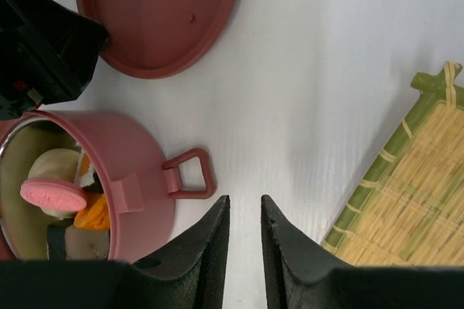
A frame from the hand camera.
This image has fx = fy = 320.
In the pointing direction, the distance still to close between the jaws and the red lid at pixel (165, 10) is 156 millimetres.
Looking down the gripper's axis, the fingertips are behind the looped handle at pixel (172, 165) by 71 millimetres.
The left/right gap between the gripper fingers and the red lid at pixel (165, 10) measures 61 millimetres left.
Centering the tool tip on the looped handle at pixel (172, 165) calls for a sideways translation of 57 millimetres left.
